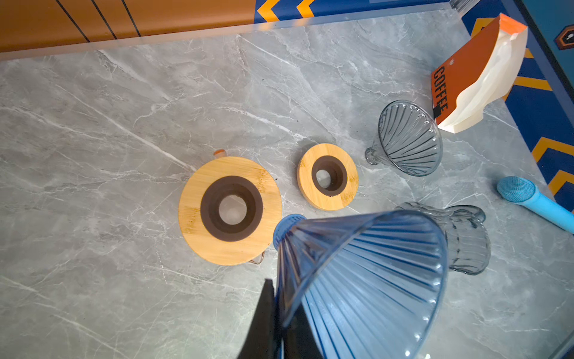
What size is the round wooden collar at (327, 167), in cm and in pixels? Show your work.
Physical size: about 9.8 cm
Endpoints: (327, 143), (327, 210)
Size in pixels = 210 - 143 = 67 px
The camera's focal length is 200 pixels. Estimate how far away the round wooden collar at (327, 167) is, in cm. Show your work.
Distance = focal length * physical size / size in pixels = 200 * 9.8 / 67 = 29.3 cm
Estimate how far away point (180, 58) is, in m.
0.325
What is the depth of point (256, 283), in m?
0.282
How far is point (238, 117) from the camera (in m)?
0.327
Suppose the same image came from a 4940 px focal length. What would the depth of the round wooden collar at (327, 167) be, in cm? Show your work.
Distance = focal length * physical size / size in pixels = 4940 * 9.8 / 67 = 722.6 cm
